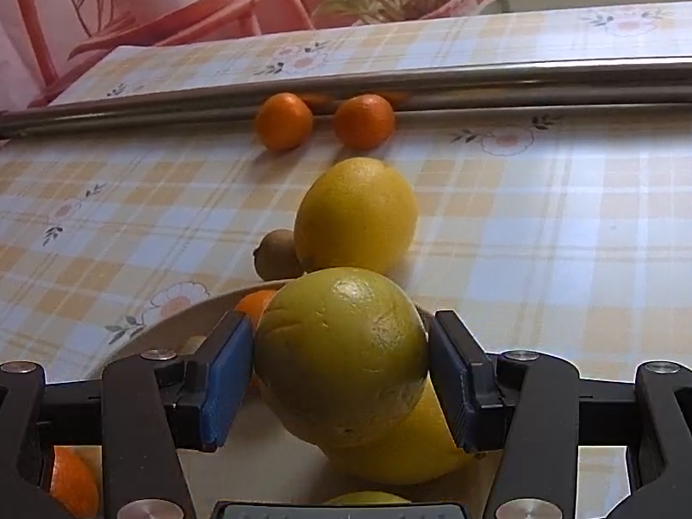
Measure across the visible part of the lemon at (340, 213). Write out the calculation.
Physical span ≈ 5.4 cm
Edge pixels: (297, 211), (416, 217)
Span in the image = √((416 − 297)² + (217 − 211)²) = 119 px
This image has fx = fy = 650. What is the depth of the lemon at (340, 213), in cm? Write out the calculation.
Distance = focal length × physical span ÷ span in the image = 650 × 5.4 ÷ 119 = 29.5 cm
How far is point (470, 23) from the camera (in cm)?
51.5
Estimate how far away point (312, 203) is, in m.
0.293
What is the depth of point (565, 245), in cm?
28.6
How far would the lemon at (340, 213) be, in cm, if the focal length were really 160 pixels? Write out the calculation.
Distance = focal length × physical span ÷ span in the image = 160 × 5.4 ÷ 119 = 7.3 cm
